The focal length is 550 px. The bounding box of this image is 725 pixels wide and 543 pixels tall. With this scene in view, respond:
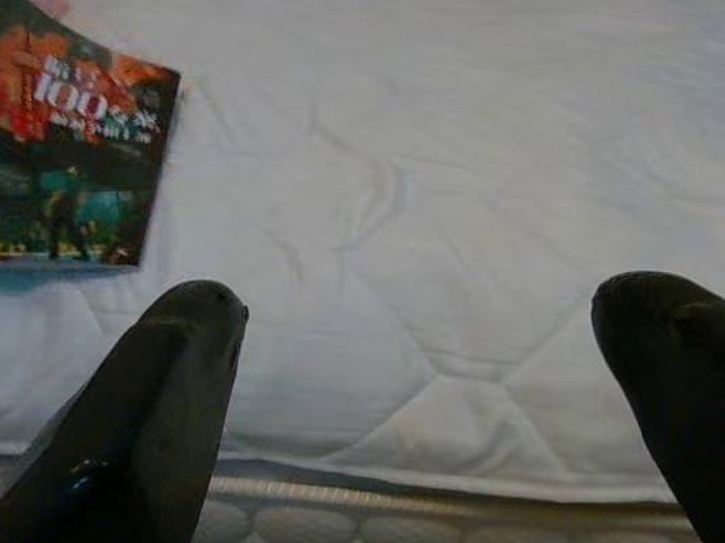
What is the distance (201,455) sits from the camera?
0.264ft

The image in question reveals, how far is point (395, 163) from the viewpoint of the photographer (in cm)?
39.7

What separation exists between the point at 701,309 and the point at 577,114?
1.388ft

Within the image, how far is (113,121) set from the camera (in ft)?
1.258

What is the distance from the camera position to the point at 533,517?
0.318m

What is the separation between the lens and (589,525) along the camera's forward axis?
1.048 ft

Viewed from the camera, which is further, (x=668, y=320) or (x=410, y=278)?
(x=410, y=278)

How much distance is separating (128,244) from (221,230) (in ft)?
0.176

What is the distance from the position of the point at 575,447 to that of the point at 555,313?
0.073 m

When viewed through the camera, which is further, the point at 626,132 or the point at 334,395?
the point at 626,132

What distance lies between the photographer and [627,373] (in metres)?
0.094

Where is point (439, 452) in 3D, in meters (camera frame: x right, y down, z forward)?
(0.042, 0.099, 0.303)

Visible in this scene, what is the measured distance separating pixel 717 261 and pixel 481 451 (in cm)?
19.5

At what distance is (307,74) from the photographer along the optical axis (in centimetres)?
47.9

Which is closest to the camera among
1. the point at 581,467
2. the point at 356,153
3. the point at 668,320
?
the point at 668,320

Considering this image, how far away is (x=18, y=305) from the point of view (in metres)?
0.315

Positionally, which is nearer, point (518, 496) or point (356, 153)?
point (518, 496)

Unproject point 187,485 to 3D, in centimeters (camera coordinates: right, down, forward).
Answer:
(-2.3, 2.8, 7.5)

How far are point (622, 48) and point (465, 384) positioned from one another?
1.399ft

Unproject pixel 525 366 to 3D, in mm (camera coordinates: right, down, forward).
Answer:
(90, 53, 305)

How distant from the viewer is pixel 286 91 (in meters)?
0.458

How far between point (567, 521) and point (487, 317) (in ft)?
0.417

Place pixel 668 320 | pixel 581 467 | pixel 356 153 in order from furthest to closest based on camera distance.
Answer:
pixel 356 153, pixel 581 467, pixel 668 320
